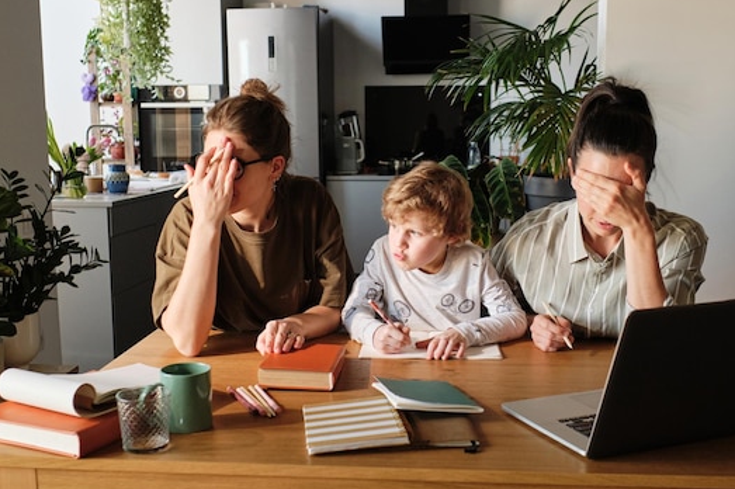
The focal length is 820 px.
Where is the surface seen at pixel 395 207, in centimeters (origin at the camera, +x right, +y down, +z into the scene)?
(6, -8, 179)

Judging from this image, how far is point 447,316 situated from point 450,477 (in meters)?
0.79

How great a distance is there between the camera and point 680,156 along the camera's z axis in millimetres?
3432

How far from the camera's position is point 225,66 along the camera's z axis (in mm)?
6020

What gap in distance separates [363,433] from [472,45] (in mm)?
2860

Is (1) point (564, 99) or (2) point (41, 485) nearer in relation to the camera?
(2) point (41, 485)

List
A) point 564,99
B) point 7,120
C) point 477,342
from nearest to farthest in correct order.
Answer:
1. point 477,342
2. point 7,120
3. point 564,99

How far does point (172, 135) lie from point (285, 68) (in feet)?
3.19

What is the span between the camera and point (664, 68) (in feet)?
11.2

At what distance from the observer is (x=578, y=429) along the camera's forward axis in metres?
1.18

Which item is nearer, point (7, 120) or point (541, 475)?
point (541, 475)

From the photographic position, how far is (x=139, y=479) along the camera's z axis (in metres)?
1.09

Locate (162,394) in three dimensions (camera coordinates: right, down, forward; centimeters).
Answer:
(-28, 21, 113)

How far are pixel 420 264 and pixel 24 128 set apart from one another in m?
1.66

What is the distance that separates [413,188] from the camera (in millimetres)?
1795

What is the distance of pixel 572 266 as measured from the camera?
1785mm

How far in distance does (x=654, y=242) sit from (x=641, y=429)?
596 mm

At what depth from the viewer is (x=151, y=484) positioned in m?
1.09

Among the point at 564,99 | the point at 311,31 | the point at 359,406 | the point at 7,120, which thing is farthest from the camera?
the point at 311,31

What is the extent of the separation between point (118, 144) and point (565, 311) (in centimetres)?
428

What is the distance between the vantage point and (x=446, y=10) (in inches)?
236

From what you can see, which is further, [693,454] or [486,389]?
[486,389]

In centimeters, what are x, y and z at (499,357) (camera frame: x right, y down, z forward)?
(26, 22, 159)
